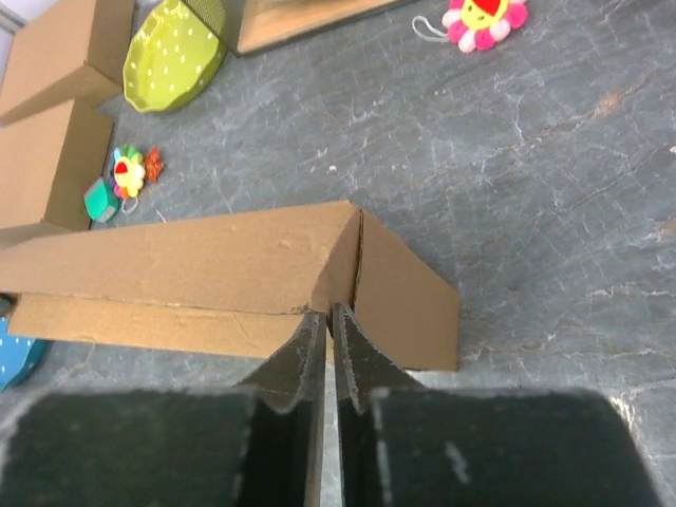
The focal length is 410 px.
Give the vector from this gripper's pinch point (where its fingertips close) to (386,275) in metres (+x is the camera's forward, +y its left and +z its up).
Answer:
(0.040, -0.025, 0.011)

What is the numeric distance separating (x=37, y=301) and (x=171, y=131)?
344 millimetres

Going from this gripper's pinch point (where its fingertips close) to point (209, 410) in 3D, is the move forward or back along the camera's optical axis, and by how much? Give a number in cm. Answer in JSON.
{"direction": "back", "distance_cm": 11.6}

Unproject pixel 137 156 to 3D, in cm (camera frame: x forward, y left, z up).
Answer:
(53.2, 25.8, 12.7)

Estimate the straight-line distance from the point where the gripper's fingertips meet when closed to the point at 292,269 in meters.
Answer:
0.021

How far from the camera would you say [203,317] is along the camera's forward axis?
0.628 ft

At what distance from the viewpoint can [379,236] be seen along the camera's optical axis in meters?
0.182

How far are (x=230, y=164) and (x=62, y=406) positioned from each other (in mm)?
469

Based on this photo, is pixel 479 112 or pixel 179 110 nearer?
pixel 479 112

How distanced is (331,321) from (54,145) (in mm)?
599

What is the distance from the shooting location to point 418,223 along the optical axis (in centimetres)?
34.8

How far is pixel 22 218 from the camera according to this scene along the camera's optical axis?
55.4cm

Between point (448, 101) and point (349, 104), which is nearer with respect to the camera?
point (448, 101)

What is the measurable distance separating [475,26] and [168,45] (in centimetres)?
44.1

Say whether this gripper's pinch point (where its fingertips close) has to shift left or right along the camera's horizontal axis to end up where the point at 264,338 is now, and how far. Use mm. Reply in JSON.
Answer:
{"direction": "left", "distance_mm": 28}

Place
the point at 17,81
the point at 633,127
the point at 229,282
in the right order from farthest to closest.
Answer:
the point at 17,81
the point at 633,127
the point at 229,282

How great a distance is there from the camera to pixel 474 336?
0.305 metres

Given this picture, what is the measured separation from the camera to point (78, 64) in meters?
0.591

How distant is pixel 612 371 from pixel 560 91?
210 millimetres

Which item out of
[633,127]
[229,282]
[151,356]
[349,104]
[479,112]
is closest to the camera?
[229,282]

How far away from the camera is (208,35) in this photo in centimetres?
54.4

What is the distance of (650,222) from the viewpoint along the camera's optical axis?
0.270 metres

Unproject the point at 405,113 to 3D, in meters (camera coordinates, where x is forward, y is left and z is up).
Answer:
(0.381, -0.064, 0.130)

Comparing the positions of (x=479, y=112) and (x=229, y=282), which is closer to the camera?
(x=229, y=282)

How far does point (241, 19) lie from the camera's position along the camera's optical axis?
1.667 feet

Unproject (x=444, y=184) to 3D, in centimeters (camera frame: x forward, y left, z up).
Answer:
(34.5, -9.0, 5.9)

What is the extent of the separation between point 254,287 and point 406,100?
292mm
